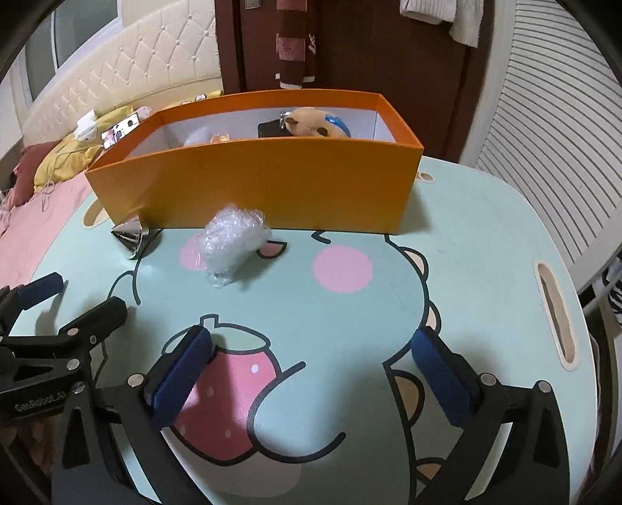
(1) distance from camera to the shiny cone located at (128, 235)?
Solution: Roughly 13.5 cm from the viewpoint.
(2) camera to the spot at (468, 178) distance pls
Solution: 21.2 cm, roughly.
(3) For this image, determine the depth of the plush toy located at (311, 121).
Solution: The plush toy located at (311, 121) sits about 14.8 cm away.
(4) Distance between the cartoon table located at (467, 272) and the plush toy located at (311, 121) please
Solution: 15.0 cm
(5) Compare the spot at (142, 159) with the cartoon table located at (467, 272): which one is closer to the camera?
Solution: The spot at (142, 159) is closest.
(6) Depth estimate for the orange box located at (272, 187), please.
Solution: The camera is 12.9 cm from the orange box located at (272, 187).
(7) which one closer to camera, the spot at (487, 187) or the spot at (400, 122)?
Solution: The spot at (400, 122), I think.
